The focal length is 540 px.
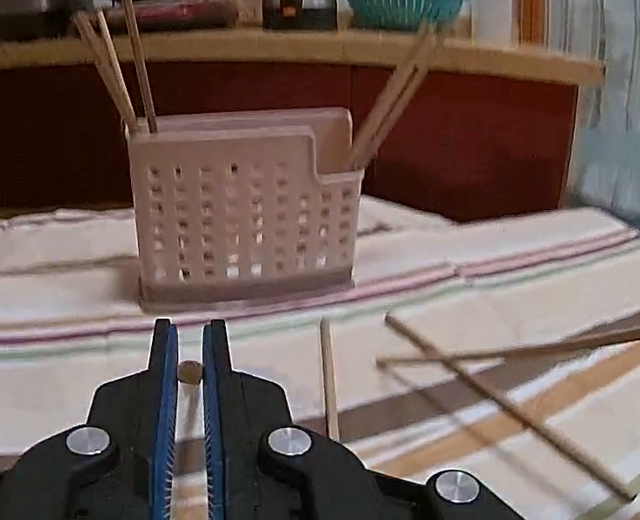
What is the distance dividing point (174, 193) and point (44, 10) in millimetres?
889

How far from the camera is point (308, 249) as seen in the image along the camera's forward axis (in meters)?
0.44

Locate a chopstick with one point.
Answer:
[189,372]

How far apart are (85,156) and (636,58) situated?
1647 mm

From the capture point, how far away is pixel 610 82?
1488 mm

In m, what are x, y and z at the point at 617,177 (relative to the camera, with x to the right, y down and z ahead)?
(1.036, -0.242, 1.615)

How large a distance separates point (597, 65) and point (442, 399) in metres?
0.64

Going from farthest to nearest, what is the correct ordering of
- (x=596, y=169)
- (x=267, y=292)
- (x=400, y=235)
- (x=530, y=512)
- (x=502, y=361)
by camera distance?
(x=596, y=169)
(x=400, y=235)
(x=267, y=292)
(x=502, y=361)
(x=530, y=512)

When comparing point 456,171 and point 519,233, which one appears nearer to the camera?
point 519,233

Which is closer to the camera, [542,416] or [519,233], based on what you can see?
[542,416]

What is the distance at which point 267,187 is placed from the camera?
39.6 cm

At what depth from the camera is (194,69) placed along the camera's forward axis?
2.678 ft

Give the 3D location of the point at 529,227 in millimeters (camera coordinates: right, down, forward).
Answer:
(257, -33, 618)

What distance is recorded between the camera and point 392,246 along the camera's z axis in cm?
55.0

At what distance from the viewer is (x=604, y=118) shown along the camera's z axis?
1539 millimetres

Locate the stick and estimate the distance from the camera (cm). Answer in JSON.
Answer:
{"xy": [521, 351], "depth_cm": 39.1}

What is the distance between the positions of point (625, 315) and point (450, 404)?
22.9 centimetres

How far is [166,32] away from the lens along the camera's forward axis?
2.974ft

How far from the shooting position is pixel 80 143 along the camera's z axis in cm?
91.0
